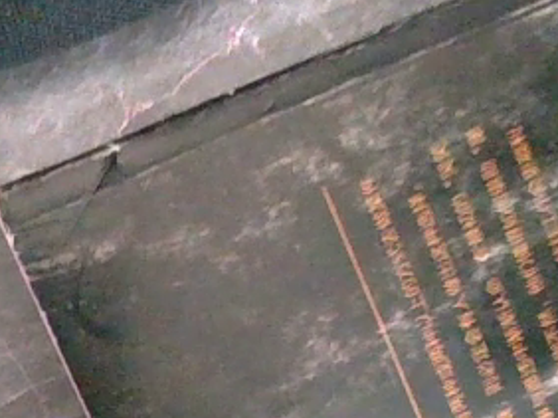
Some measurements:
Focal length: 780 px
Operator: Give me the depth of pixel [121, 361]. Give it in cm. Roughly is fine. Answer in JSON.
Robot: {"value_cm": 12}
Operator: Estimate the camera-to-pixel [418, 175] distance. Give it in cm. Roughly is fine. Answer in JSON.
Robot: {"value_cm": 14}
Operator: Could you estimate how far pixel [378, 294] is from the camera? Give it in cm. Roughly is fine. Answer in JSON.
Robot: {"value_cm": 14}
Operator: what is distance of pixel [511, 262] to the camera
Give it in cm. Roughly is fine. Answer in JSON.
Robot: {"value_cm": 14}
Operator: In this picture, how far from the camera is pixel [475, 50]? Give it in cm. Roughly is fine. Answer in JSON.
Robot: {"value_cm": 15}
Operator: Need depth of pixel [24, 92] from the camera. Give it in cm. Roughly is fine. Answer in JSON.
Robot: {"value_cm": 13}
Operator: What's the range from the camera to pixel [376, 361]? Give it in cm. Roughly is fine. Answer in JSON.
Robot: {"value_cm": 13}
